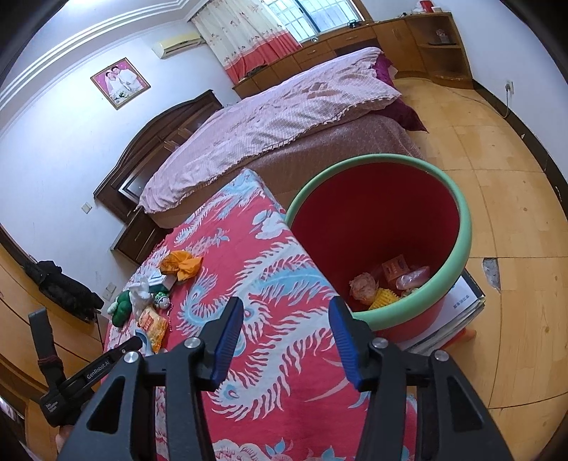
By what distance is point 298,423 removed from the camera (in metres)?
0.116

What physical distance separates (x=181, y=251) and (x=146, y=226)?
5.457 feet

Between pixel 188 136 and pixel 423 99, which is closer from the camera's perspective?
pixel 423 99

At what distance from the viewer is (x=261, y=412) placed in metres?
0.135

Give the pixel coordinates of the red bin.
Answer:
(458, 227)

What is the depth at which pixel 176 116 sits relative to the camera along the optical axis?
206.0 cm

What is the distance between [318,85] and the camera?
82.1 cm

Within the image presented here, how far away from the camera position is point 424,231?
0.314m

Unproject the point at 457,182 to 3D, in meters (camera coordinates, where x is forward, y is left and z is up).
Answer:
(0.729, -0.784, 0.291)

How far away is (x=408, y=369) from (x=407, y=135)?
70.6cm

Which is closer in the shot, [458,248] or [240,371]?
[458,248]

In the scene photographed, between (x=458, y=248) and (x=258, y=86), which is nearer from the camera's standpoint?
(x=458, y=248)

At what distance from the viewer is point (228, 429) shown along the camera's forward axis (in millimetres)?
135

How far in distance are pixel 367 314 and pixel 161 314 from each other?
0.301 m

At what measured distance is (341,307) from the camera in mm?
106

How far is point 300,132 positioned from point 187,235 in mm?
491

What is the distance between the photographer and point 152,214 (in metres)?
1.550

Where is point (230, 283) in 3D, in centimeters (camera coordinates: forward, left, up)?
(24.9, 6.4, -4.4)
